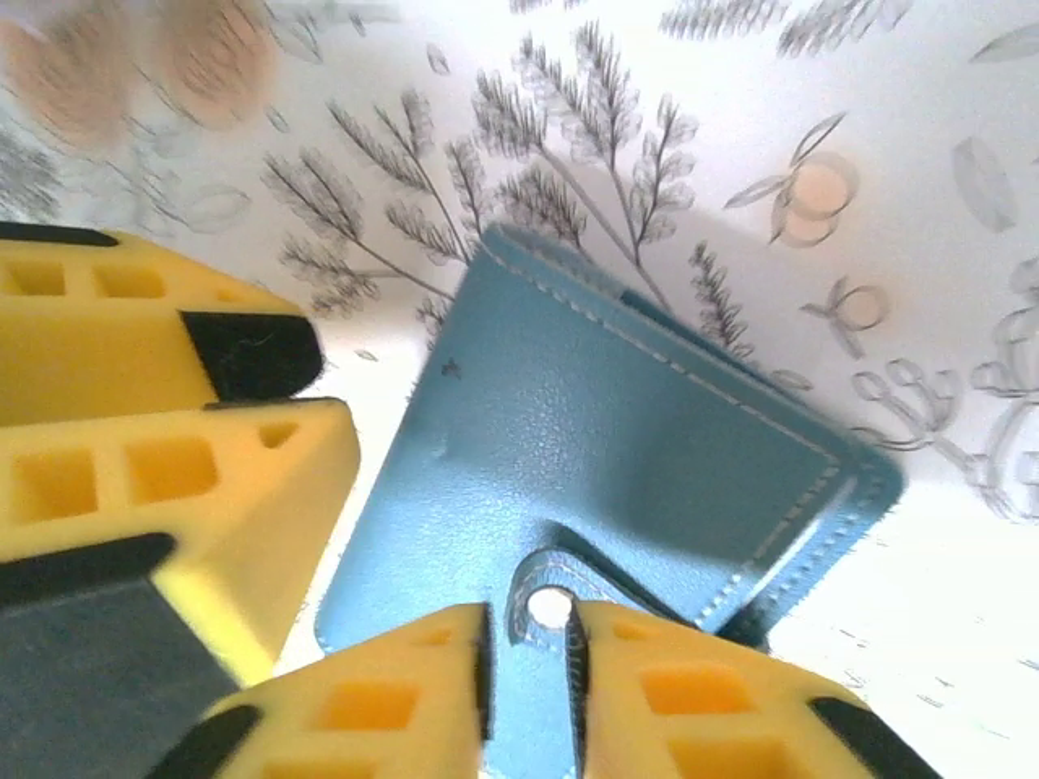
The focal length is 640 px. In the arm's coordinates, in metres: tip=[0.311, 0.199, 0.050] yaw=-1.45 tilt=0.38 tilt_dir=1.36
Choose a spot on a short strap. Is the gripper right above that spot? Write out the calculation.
Short strap: at (551, 593)
Spot straight below the gripper: (568, 563)
Gap right in the picture ≈ -0.003 m
Gap up in the picture ≈ -0.007 m
Picture right, in the arm's axes = (cos(yaw), sin(yaw)) = (cos(-1.45), sin(-1.45)) = (0.121, -0.993)
Picture up, in the arm's axes = (-sin(yaw), cos(yaw)) = (0.993, 0.121)
Move = gap right * picture right + gap up * picture up = -0.003 * (0.121, -0.993) + (-0.007) * (0.993, 0.121) = (-0.007, 0.002) m
New position = tip + move = (0.311, 0.199) + (-0.007, 0.002) = (0.304, 0.201) m
Length of the move = sqrt((-0.007)^2 + 0.002^2) = 0.007 m
Lined up (within 0.02 m)? 0.007 < 0.02, so yes
